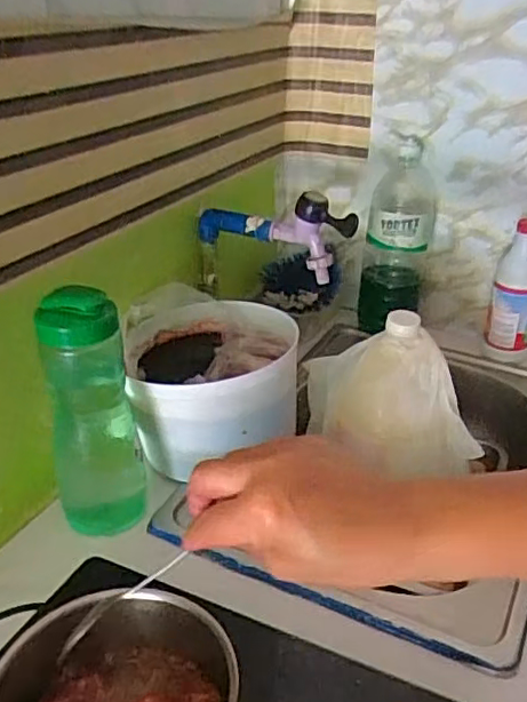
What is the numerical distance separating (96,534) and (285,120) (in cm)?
65.8

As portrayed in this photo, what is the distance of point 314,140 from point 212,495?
777 mm

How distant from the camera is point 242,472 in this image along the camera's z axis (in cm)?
36.6

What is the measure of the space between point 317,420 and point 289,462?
46.1 cm

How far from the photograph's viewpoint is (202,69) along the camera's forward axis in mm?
829

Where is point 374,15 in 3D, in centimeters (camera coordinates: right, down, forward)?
(16.1, -48.7, 98.1)

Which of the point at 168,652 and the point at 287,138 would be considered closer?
the point at 168,652

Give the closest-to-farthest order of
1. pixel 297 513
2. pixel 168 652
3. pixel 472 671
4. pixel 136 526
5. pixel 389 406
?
1. pixel 297 513
2. pixel 168 652
3. pixel 472 671
4. pixel 136 526
5. pixel 389 406

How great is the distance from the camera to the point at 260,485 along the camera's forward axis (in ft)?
1.156

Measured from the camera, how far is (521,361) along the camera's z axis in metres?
0.978

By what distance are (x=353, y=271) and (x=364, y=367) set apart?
0.955 feet

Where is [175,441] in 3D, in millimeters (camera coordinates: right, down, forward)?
(-94, 97, 719)

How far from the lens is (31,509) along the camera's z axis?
0.687m

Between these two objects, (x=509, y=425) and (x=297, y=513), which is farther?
(x=509, y=425)

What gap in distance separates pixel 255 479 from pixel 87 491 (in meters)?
0.418

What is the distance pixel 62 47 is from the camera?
24.19 inches

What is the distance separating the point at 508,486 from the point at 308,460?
0.374ft

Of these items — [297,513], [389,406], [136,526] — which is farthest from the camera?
[389,406]

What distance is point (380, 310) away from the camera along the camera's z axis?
3.466 ft

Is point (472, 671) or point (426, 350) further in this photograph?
point (426, 350)

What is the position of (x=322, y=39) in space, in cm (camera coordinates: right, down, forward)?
(8.8, -45.8, 99.6)

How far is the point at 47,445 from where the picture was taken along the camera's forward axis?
0.720 m

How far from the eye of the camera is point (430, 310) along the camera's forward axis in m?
1.057
